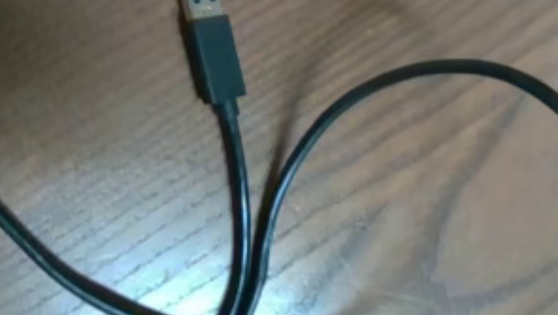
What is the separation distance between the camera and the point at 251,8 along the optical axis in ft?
0.69

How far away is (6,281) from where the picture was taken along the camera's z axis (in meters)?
0.18

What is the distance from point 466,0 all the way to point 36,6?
0.16 metres

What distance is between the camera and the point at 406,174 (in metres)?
0.23

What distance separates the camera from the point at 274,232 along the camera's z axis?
0.706ft

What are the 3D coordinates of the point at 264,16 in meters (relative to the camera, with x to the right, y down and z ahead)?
(-0.005, -0.048, 0.211)

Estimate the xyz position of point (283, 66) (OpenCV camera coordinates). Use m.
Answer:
(0.001, -0.031, 0.214)

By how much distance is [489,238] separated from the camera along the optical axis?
0.819 feet

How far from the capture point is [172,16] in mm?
199

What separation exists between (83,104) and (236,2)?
0.200 ft

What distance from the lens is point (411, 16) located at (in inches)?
9.14

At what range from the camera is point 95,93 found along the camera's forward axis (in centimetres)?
19.1

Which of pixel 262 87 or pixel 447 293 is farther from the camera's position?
pixel 447 293

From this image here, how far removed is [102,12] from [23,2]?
0.077 feet

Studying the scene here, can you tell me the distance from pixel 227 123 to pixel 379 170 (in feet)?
0.20

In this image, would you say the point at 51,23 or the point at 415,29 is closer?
the point at 51,23

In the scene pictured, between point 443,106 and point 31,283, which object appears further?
point 443,106

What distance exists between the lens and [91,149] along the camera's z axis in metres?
0.19

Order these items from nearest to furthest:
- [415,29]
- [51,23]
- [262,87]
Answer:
1. [51,23]
2. [262,87]
3. [415,29]

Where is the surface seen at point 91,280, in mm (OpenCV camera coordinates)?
(-60, 39, 192)

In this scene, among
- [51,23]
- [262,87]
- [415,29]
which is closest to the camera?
[51,23]

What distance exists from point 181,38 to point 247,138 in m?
0.04

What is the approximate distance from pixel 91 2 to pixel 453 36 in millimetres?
134
